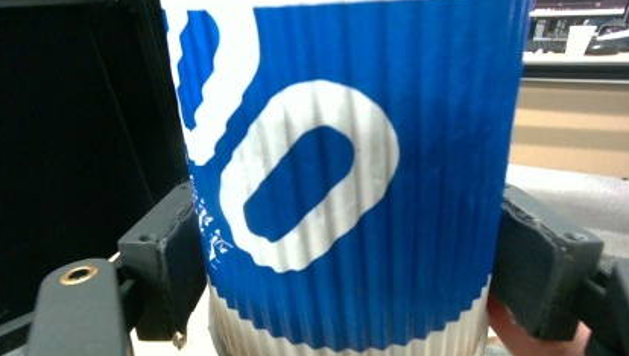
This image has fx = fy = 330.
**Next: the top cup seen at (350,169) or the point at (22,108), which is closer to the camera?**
The closer one is the top cup seen at (350,169).

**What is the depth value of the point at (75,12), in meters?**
The point at (75,12) sits about 0.971 m away.

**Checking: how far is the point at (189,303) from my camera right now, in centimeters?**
Estimated at 7.7 cm.

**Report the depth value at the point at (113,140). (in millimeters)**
1138 mm.

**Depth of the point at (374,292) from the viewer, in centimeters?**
The camera is 5.7 cm from the point at (374,292).

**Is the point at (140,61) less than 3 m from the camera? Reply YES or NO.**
YES

